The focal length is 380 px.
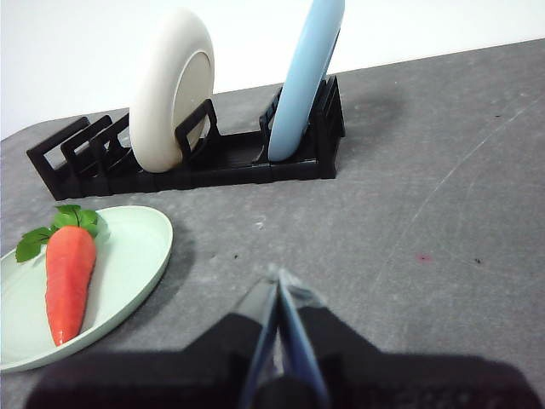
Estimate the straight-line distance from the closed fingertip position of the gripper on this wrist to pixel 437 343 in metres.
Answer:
0.15

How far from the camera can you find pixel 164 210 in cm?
45.3

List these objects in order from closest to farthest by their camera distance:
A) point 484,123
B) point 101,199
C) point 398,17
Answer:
1. point 484,123
2. point 101,199
3. point 398,17

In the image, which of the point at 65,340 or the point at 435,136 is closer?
the point at 65,340

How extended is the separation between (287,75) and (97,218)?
25.1 cm

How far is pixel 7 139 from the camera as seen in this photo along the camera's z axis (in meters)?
0.93

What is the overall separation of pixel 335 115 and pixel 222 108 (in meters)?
0.34

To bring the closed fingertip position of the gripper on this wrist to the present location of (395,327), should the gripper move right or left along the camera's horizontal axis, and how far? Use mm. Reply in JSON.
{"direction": "right", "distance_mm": 75}

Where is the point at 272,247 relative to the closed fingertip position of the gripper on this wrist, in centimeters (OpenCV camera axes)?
(-0.6, 1.4, 21.3)

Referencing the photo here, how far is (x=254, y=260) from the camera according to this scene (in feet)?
1.11

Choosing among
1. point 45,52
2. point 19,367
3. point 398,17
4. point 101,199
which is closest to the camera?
point 19,367

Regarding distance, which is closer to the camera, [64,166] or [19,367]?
[19,367]

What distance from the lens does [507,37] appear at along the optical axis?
64.0 cm

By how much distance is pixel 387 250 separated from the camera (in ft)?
1.01

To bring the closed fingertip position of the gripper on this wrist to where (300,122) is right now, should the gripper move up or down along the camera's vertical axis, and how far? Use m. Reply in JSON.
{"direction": "up", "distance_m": 0.106}

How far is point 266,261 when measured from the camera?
333 millimetres

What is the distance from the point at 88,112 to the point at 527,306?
96.6cm

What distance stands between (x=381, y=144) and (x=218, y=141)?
22.1 centimetres

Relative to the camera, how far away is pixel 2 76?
92.0cm

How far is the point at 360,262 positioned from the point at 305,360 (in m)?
0.23

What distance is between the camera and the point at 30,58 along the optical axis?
0.88m

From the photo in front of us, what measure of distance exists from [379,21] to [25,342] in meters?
0.68

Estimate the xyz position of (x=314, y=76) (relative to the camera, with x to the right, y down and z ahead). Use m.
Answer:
(0.032, -0.115, 0.349)

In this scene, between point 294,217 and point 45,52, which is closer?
point 294,217

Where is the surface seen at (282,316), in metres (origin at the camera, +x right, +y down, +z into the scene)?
(0.001, 0.033, 0.112)

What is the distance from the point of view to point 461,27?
649 mm

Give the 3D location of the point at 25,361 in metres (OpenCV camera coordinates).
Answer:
(-0.177, 0.111, 0.269)
